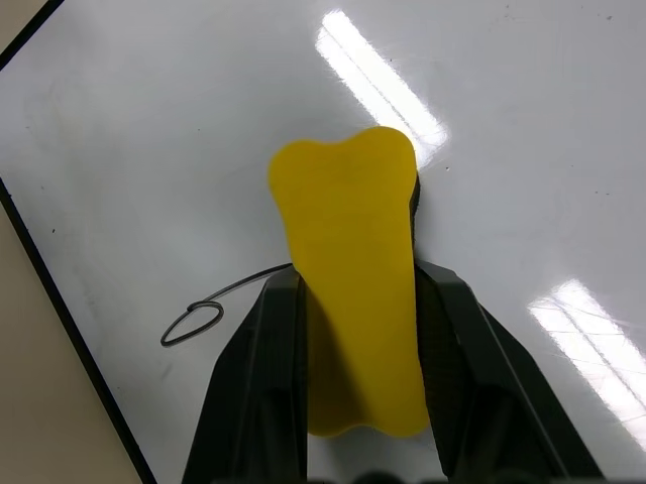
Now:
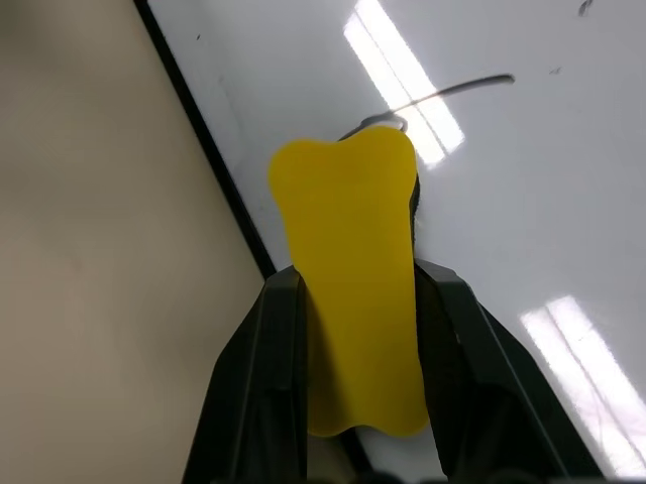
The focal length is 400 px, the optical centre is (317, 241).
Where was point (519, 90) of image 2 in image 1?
hidden
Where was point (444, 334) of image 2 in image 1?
on the gripper
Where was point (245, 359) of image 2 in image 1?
on the gripper
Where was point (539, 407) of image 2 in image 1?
on the gripper
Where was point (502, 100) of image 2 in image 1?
hidden
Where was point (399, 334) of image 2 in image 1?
moved
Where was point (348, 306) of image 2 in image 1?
moved
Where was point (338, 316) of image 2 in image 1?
moved
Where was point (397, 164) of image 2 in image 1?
moved
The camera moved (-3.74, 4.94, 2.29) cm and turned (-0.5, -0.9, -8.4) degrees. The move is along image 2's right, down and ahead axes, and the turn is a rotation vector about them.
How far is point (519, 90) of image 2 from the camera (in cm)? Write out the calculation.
Same point in image 1: hidden, so can't triangulate
Depth ≈ 12.6 cm
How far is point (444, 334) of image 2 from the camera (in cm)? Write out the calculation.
Same point in image 1: it moves with the camera, so can't triangulate
Depth ≈ 7.1 cm
